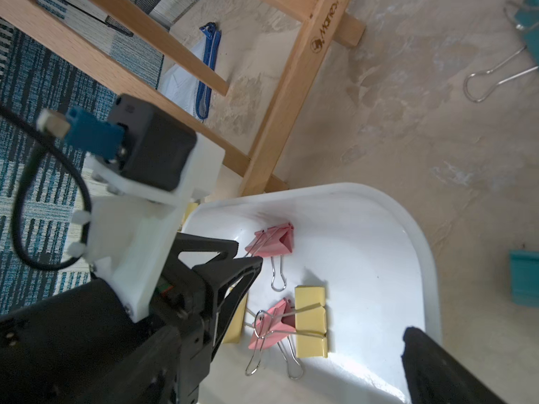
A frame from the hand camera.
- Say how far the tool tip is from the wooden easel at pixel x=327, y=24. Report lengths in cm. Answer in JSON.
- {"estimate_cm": 20.6}
